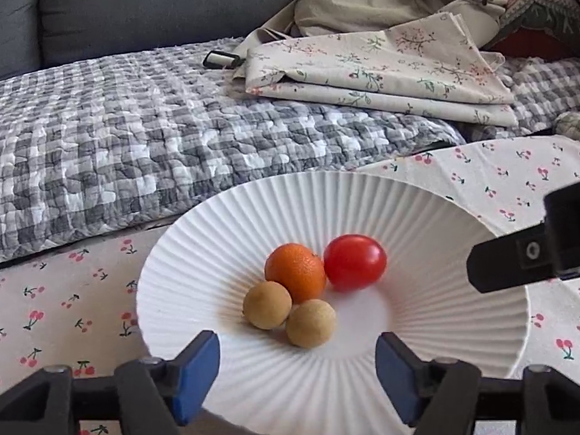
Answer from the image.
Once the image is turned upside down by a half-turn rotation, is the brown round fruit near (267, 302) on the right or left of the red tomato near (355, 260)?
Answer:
Right.
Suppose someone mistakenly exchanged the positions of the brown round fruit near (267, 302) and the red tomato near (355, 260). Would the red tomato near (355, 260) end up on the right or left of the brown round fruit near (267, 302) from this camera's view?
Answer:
Left.
